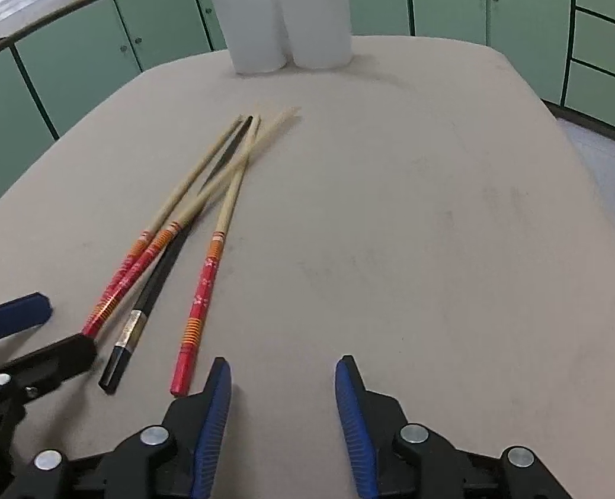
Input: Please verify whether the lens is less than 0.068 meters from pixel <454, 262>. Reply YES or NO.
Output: NO.
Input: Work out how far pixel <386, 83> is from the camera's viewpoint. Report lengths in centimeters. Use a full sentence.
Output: Along the camera's viewing axis, pixel <386, 83> is 31.6 centimeters out.
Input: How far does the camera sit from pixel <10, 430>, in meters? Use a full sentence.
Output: From the viewpoint of this photo, pixel <10, 430> is 0.080 meters away.
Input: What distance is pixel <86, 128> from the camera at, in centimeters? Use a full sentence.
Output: From the viewpoint of this photo, pixel <86, 128> is 39.5 centimeters away.
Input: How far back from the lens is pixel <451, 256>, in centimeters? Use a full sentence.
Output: From the viewpoint of this photo, pixel <451, 256> is 16.0 centimeters away.
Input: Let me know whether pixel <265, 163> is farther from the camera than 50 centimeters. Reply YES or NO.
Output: NO.
